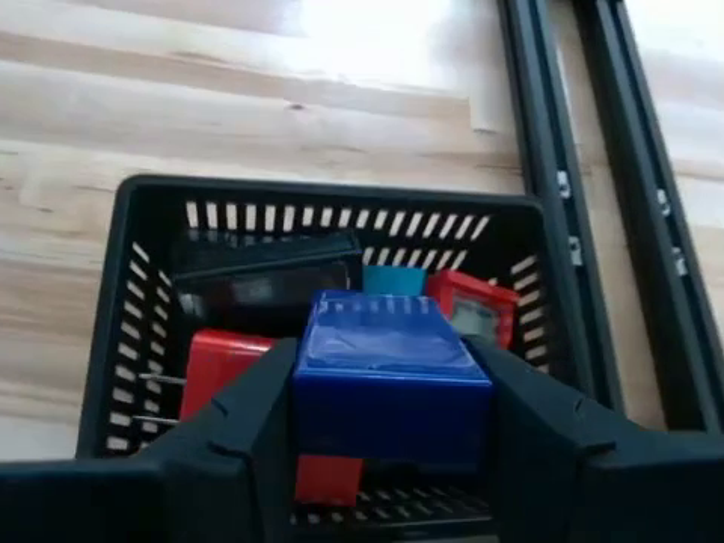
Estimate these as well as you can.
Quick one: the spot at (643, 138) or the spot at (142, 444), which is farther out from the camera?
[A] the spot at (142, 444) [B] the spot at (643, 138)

B

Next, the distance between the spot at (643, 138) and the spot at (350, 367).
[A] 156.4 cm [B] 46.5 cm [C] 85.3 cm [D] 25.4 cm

D

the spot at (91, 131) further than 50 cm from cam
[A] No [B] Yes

A

